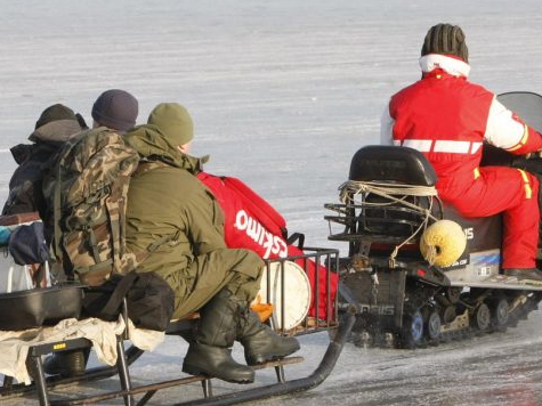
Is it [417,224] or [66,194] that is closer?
[66,194]

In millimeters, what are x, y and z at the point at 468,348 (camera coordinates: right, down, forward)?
(938, 691, 16563)

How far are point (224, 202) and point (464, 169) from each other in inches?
93.5

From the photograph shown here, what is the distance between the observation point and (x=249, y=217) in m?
14.2

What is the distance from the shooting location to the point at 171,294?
13.0m

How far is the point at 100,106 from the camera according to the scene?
13.8m

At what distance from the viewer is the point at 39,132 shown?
15389mm

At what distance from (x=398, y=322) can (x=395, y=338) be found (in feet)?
1.57

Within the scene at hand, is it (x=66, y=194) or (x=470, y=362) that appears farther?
(x=470, y=362)

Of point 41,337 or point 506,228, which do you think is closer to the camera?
point 41,337

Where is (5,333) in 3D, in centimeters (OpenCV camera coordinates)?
(-97, 48, 1271)

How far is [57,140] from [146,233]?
2.26 metres

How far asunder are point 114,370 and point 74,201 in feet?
9.19

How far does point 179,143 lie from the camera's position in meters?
13.3

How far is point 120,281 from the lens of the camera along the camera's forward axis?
12942mm

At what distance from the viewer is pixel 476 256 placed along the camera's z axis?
16706 millimetres

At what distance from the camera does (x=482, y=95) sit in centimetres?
1613

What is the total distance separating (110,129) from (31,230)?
55 cm

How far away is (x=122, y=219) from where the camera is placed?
12951 millimetres

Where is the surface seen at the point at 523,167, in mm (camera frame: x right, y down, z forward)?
(1240, -177, 17146)

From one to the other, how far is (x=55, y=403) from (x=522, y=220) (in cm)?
341
